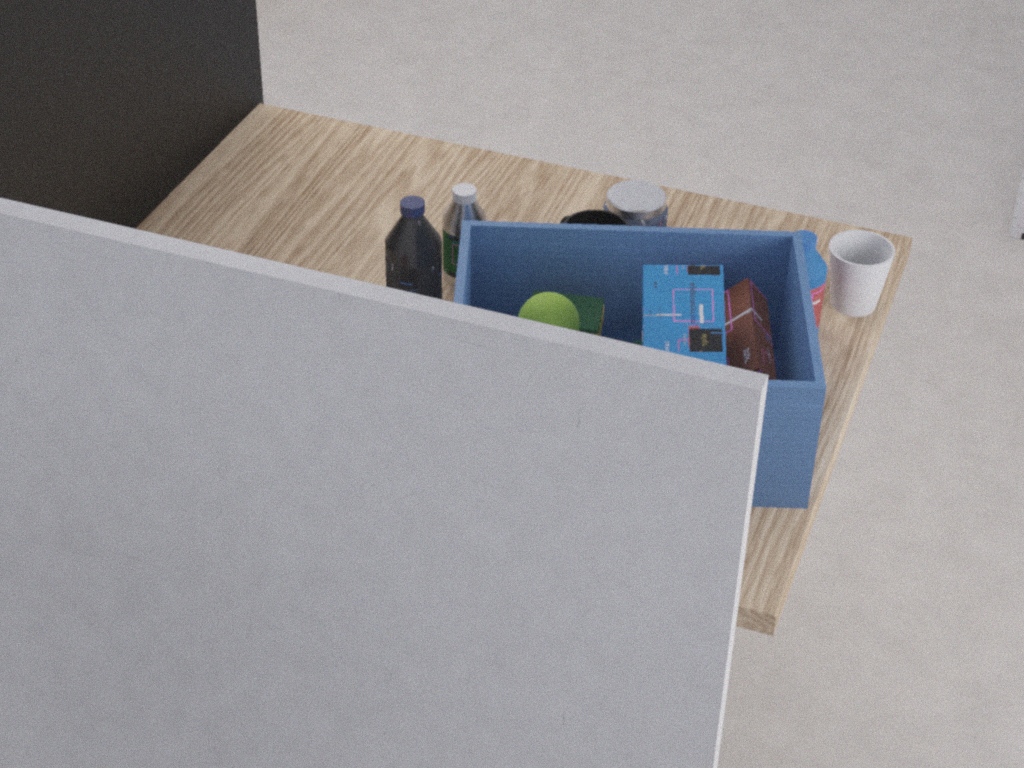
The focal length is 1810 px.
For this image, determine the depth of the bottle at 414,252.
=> That's 2.17 m.
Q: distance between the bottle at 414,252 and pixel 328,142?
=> About 0.51 m, straight-line.
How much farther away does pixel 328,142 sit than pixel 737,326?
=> Roughly 0.54 m farther from the camera.
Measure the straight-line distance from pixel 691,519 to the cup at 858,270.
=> 0.92 m or so.
